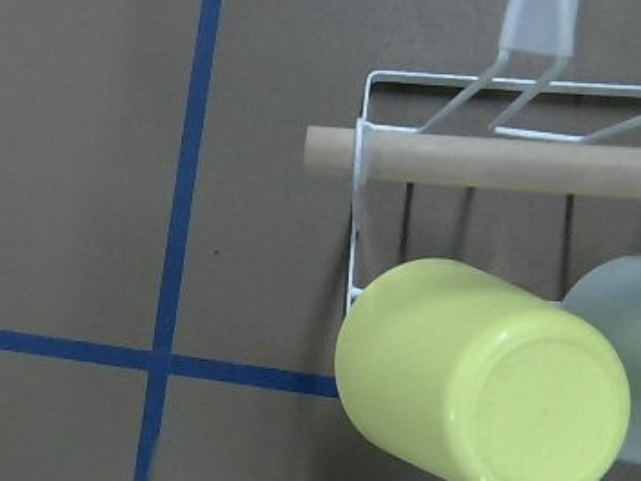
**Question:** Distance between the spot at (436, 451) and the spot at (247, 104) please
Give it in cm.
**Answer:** 21.9

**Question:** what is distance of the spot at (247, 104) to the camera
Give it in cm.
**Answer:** 41.1

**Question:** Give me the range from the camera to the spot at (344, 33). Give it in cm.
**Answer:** 41.1

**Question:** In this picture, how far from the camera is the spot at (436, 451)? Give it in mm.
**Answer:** 247

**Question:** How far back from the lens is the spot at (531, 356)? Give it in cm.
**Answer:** 23.9

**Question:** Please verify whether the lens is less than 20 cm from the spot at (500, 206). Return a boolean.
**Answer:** false

